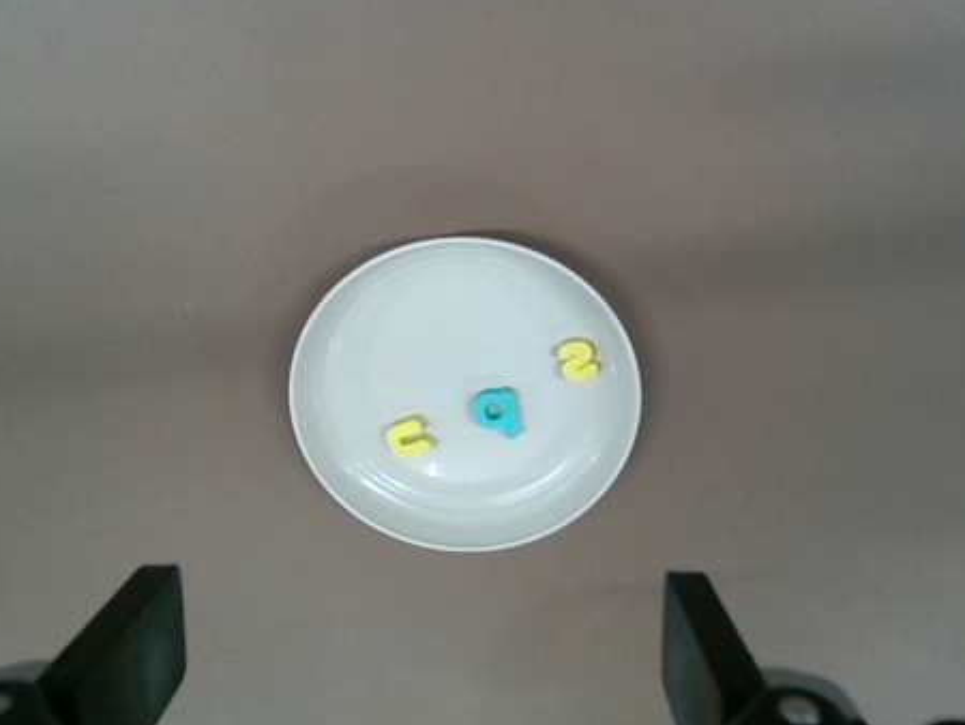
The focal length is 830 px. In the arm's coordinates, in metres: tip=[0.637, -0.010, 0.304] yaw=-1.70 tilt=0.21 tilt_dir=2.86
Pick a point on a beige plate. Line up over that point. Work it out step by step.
Beige plate: pixel (438, 307)
Where the gripper would land: (477, 219)
Offset right in the picture ≈ -0.023 m
Offset up in the picture ≈ -0.050 m
Picture right, in the arm's axes = (cos(yaw), sin(yaw)) = (cos(-1.70), sin(-1.70)) = (-0.129, -0.992)
Picture up, in the arm's axes = (-sin(yaw), cos(yaw)) = (0.992, -0.129)
Move = offset right × picture right + offset up × picture up = -0.023 × (-0.129, -0.992) + (-0.050) × (0.992, -0.129) = (-0.047, 0.029) m
Target = tip + move = (0.637, -0.010) + (-0.047, 0.029) = (0.590, 0.019) m
Length of the move = √((-0.047)² + 0.029²) = 0.055 m
Lined up to begin with (within 0.02 m)? 0.055 ≥ 0.02, so no
